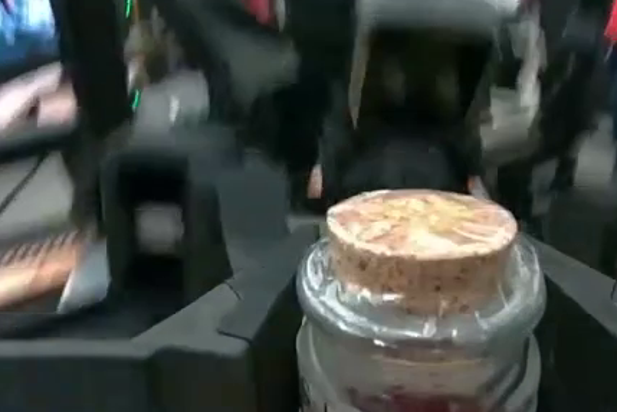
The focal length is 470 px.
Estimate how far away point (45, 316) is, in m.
0.476
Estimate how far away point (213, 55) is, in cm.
27.5
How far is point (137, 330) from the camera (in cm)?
45.5
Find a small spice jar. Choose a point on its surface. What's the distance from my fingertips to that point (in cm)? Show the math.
Where the fingertips would meet: pixel (407, 244), depth: about 11.0 cm
Small spice jar: pixel (422, 283), depth: about 6.4 cm
Ahead = object depth - fingertip depth = 6.4 - 11.0 = -4.6 cm
Right of the fingertips: about -0.2 cm
Down from the fingertips: about -0.3 cm
Distance = sqrt(ahead^2 + right^2 + down^2) = sqrt((-4.6)^2 + (-0.2)^2 + (-0.3)^2) = 4.6 cm
